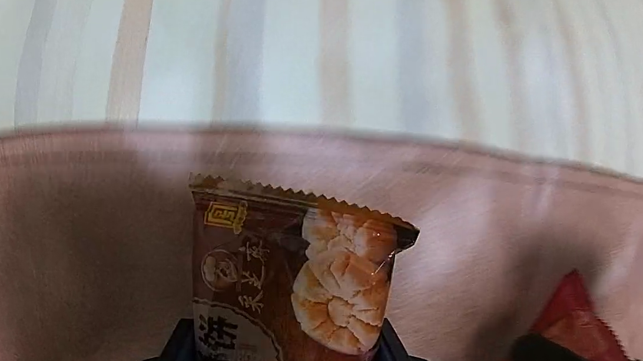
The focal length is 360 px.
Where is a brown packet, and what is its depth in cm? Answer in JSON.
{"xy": [291, 273], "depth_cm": 9.0}
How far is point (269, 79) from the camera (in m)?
0.150
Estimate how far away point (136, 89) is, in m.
0.142
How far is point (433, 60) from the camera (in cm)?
16.1
